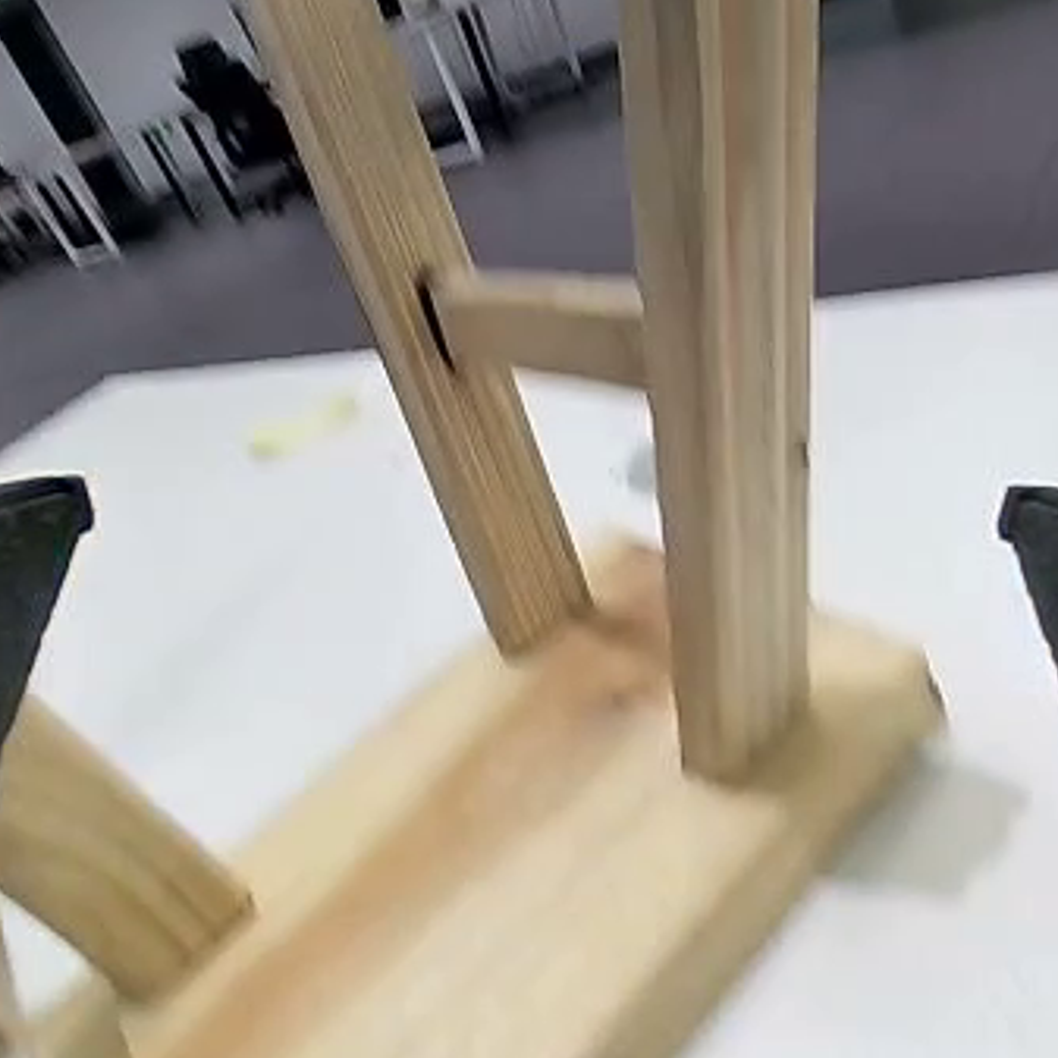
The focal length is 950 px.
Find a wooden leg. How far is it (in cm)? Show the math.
Pixel: (739, 359)
Endpoints: (635, 210), (811, 210)
Apparent span = 811 - 635 = 176 px
Real span ≈ 3.4 cm
Depth = focal length × real span / apparent span = 950 × 3.4 / 176 = 18.4 cm
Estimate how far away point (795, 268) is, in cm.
18.7
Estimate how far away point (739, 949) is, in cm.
22.7
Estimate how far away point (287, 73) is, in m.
0.24
